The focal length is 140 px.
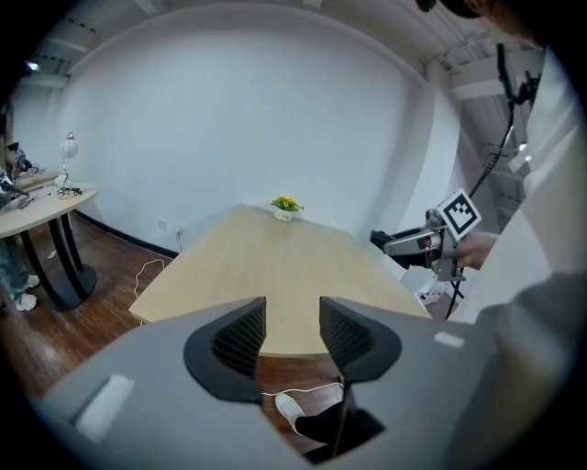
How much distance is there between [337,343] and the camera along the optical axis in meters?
0.09

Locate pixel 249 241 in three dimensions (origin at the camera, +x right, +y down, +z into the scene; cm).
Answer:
(-19.7, 3.5, 59.0)

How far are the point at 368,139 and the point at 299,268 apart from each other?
1185 mm

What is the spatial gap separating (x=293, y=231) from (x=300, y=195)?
0.39m

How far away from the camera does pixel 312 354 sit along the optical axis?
0.776ft

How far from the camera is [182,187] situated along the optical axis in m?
0.98

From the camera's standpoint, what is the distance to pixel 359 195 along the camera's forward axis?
3.731 feet

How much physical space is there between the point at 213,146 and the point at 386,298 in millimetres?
1447

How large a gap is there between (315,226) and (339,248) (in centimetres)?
34.6

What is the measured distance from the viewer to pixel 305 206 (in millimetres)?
1140

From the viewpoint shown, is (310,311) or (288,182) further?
(288,182)

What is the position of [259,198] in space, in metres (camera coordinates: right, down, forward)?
(-0.282, -0.286, 1.084)

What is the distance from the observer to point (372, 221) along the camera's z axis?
1.24 meters

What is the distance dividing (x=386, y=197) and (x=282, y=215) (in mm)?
1005

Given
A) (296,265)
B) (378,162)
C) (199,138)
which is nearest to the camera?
(296,265)

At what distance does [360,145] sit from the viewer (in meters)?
0.97

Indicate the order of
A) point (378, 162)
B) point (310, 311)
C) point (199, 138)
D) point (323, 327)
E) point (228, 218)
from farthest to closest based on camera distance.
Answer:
point (378, 162), point (199, 138), point (228, 218), point (310, 311), point (323, 327)

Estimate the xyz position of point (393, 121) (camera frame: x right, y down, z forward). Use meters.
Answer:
(0.896, -1.008, 0.870)

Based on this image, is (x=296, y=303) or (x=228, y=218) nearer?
(x=296, y=303)

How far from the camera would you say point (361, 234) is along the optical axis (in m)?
1.29

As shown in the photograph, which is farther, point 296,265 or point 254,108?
point 254,108

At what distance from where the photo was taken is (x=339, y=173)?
1.05 metres

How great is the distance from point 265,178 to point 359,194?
2.646 feet
